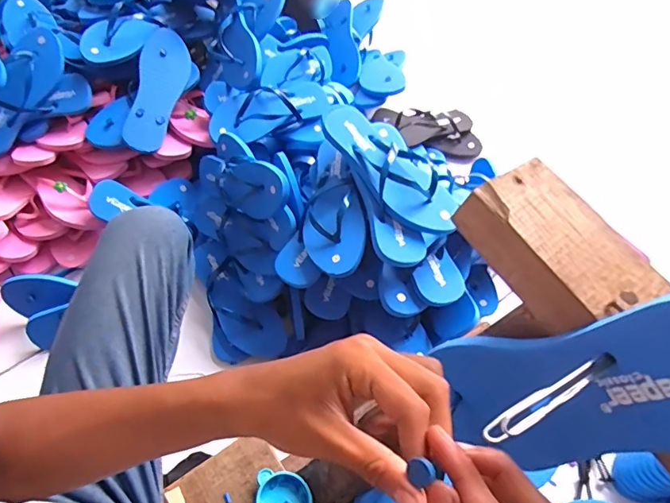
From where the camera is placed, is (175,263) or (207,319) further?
(207,319)

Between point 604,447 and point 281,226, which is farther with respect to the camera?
point 281,226

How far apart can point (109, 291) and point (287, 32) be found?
68.2 centimetres

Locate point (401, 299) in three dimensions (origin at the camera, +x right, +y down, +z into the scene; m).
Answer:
(0.090, 0.069, 0.704)

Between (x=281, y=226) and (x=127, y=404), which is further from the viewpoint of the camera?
(x=281, y=226)

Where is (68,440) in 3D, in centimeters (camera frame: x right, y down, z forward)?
(-18.4, 13.1, 30.3)

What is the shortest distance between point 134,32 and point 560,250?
789mm

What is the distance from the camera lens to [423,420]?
0.253m

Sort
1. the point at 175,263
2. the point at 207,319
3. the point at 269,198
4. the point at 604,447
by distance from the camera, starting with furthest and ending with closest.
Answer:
the point at 207,319 > the point at 269,198 > the point at 175,263 > the point at 604,447

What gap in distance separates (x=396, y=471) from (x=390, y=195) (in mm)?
476

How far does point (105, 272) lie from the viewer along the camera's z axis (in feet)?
1.568

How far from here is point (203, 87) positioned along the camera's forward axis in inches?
34.51

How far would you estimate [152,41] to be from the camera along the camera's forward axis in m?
0.809

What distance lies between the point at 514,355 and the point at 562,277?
57 mm

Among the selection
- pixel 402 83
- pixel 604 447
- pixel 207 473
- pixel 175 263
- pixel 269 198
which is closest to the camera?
pixel 604 447

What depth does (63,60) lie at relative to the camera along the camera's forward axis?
2.456 ft

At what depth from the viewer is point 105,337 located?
461mm

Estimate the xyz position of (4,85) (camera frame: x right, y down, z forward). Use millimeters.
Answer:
(-516, -260, 679)

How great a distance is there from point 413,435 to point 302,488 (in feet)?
1.444

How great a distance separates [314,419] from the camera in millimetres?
256

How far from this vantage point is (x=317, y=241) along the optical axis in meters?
0.706

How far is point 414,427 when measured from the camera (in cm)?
25.1

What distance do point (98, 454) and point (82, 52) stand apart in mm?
718
